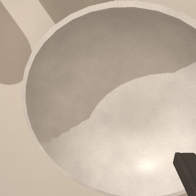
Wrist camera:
**For this image, determine the depth of the point at (x=180, y=186). (in millimeters)**
161

**Please tell me the depth of the bowl near (x=133, y=97) as seen from the camera. (in millimeters)**
177

**What's the distance to the point at (x=18, y=176) from the camera position (millimeters)?**
248

**Where along the depth axis is the point at (x=80, y=30), counting from the camera (millimeters)?**
148

**How far back from the lens is the point at (x=189, y=103) (millimeters)?**
165

**depth from camera for the point at (x=160, y=3)
(in millimeters)**
151

